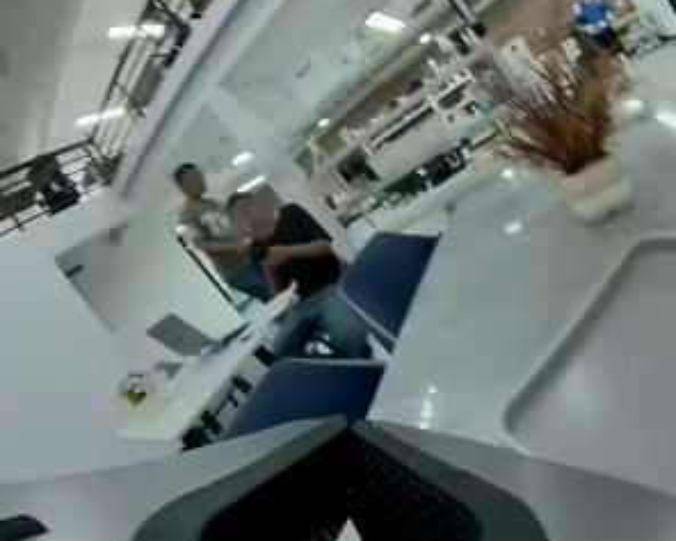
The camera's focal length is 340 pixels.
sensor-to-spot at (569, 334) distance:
0.27 meters
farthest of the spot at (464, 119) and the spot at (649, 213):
The spot at (464, 119)
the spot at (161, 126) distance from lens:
3.36 meters
